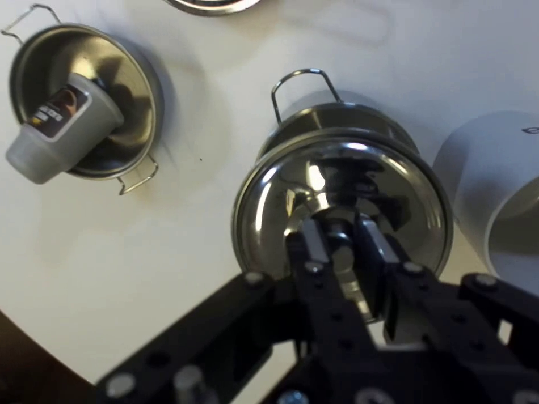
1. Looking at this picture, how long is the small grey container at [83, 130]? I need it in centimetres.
It's 7.3 cm long.
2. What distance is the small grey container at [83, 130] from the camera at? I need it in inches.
Its depth is about 10.5 in.
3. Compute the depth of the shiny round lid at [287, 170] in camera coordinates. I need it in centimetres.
About 18.4 cm.
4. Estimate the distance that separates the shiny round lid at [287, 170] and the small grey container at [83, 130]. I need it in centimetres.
About 15.4 cm apart.
